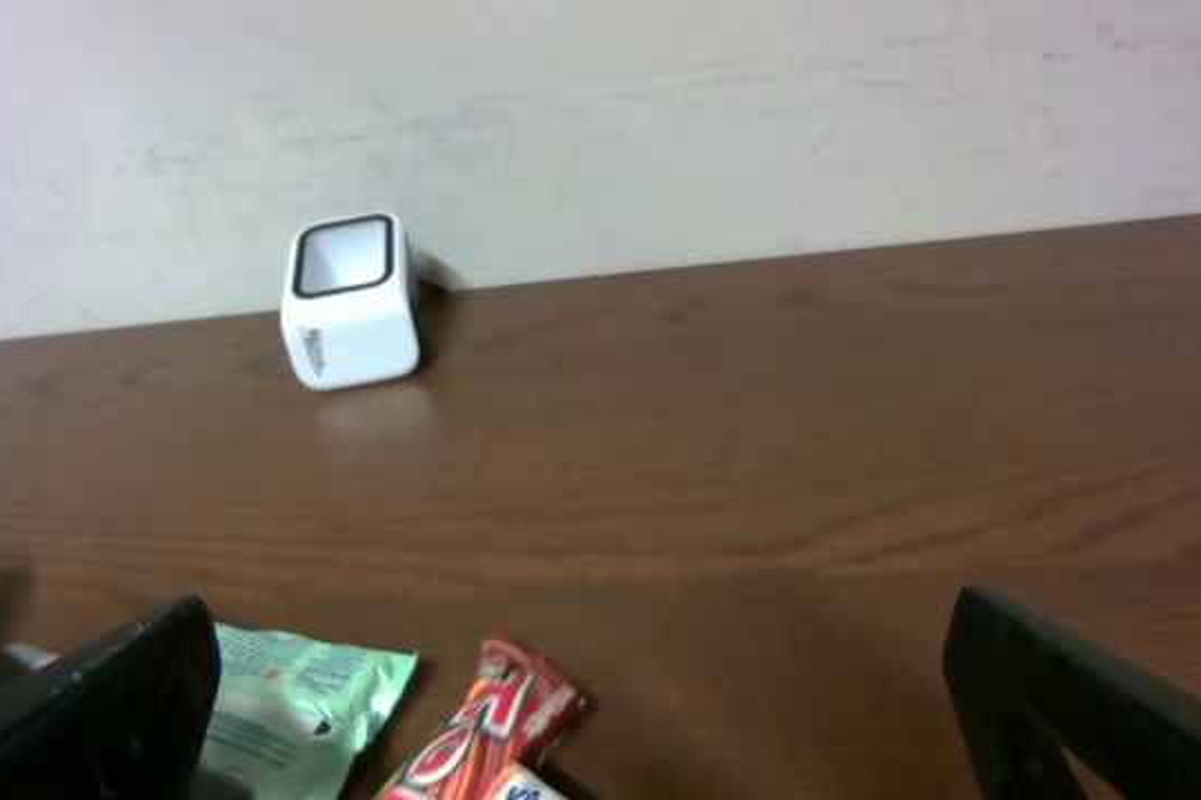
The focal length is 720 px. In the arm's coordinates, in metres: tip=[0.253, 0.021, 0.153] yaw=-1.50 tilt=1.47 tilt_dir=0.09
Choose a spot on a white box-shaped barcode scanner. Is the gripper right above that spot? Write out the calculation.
White box-shaped barcode scanner: at (345, 312)
Going straight down, the gripper lands: below the image
Offset right in the image ~ -0.169 m
Offset up in the image ~ 0.371 m
Image right, in the arm's axes = (cos(yaw), sin(yaw)) = (cos(-1.50), sin(-1.50)) = (0.071, -0.997)
Image up, in the arm's axes = (-sin(yaw), cos(yaw)) = (0.997, 0.071)
Move = offset right * image right + offset up * image up = -0.169 * (0.071, -0.997) + 0.371 * (0.997, 0.071) = (0.358, 0.195) m
New position = tip + move = (0.253, 0.021) + (0.358, 0.195) = (0.611, 0.216) m
Distance to move = sqrt(0.358**2 + 0.195**2) = 0.408 m
Lined up (within 0.02 m)? 0.408 >= 0.02, so no
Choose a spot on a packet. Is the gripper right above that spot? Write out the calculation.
Packet: at (305, 701)
Going straight down, the gripper lands: below the image
Offset right in the image ~ -0.120 m
Offset up in the image ~ 0.102 m
Image right, in the arm's axes = (cos(yaw), sin(yaw)) = (cos(-1.50), sin(-1.50)) = (0.071, -0.997)
Image up, in the arm's axes = (-sin(yaw), cos(yaw)) = (0.997, 0.071)
Move = offset right * image right + offset up * image up = -0.120 * (0.071, -0.997) + 0.102 * (0.997, 0.071) = (0.093, 0.127) m
New position = tip + move = (0.253, 0.021) + (0.093, 0.127) = (0.346, 0.148) m
Distance to move = sqrt(0.093**2 + 0.127**2) = 0.157 m
Lined up (within 0.02 m)? 0.157 >= 0.02, so no
